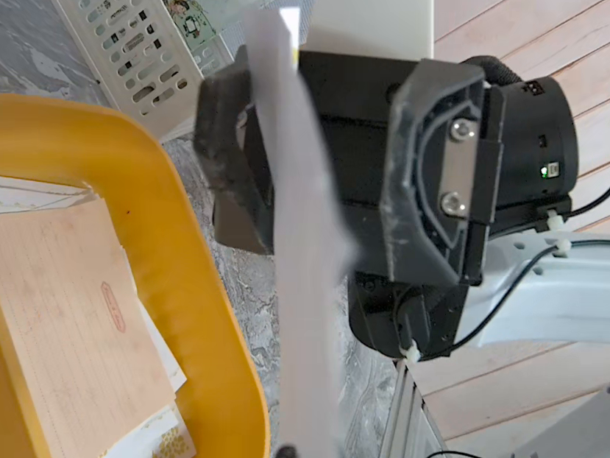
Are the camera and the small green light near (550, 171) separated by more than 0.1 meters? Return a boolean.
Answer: True
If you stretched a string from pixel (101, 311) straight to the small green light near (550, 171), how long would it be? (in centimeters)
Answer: 27.2
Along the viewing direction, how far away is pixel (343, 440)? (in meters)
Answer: 0.546
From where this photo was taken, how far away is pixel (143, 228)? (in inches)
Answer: 14.2
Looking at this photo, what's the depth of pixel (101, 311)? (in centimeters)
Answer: 32.2
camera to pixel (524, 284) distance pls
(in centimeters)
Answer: 28.1
